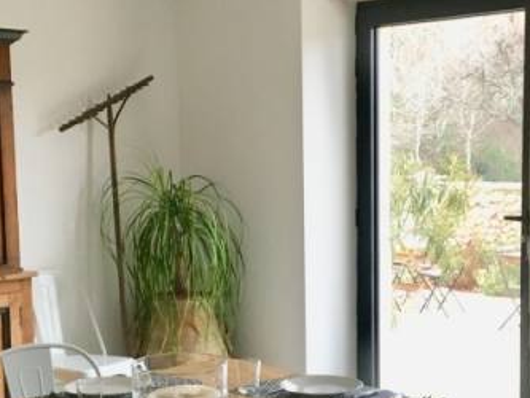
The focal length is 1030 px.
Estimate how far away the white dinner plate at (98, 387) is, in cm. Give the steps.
Edges: (65, 388), (132, 384)
True span ≈ 18.3 cm
Span in pixels = sqrt((132 - 65)^2 + (388 - 384)^2) = 67 px
Depth = focal length * true span / span in pixels = 1030 * 18.3 / 67 = 281.3 cm
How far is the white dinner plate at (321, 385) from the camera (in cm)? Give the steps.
Edges: (280, 385), (362, 385)
True span ≈ 22.8 cm
Span in pixels = 362 - 280 = 82 px
Depth = focal length * true span / span in pixels = 1030 * 22.8 / 82 = 286.4 cm
